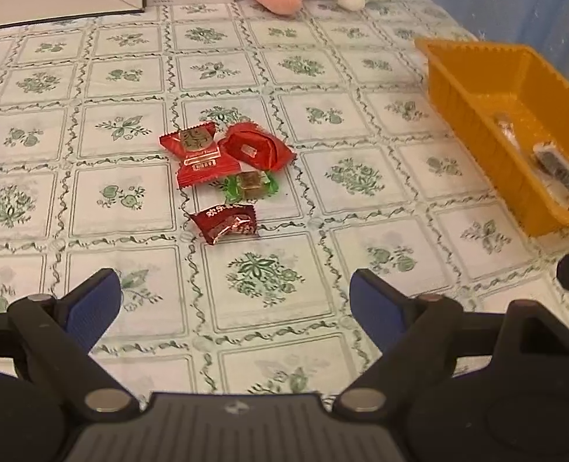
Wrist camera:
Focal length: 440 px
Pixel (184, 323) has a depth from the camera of 279 mm.
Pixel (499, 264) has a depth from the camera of 343 mm.
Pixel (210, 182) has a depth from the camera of 357 mm.
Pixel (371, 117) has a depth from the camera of 441 mm.
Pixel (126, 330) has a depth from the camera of 268 mm.
